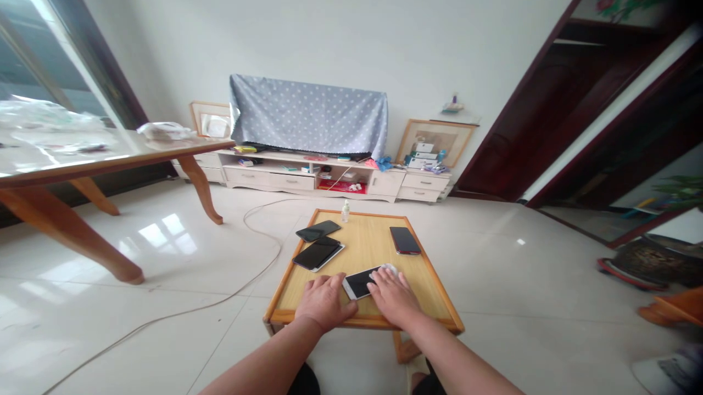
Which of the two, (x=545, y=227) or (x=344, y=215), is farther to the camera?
(x=545, y=227)

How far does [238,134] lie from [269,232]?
1393 mm

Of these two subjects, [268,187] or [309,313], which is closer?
[309,313]

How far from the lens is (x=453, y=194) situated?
2273mm

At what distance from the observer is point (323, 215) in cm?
75.6

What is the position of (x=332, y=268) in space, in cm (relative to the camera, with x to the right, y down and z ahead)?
(-6.0, 25.3, 50.5)

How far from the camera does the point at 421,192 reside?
194.5 centimetres

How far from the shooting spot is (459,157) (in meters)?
2.049

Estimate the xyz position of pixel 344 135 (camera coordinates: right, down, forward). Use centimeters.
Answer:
(-8.8, -85.6, 167.8)

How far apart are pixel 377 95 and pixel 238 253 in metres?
1.919

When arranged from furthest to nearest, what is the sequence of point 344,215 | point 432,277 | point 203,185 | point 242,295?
point 203,185 > point 242,295 > point 344,215 > point 432,277

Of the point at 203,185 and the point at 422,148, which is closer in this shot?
the point at 203,185

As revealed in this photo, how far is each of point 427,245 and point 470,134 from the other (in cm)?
165.3

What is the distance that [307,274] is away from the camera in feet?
1.565

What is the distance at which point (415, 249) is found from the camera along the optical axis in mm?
580

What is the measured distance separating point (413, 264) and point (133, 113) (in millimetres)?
3009

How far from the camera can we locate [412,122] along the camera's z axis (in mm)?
1843

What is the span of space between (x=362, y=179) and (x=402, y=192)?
546 millimetres

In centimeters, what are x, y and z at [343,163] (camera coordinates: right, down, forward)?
(-9.8, -51.1, 171.4)

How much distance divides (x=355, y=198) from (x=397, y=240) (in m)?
1.393

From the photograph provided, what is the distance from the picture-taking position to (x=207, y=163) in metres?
1.845

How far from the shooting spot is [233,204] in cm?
170.6

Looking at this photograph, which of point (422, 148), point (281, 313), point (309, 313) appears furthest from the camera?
point (422, 148)
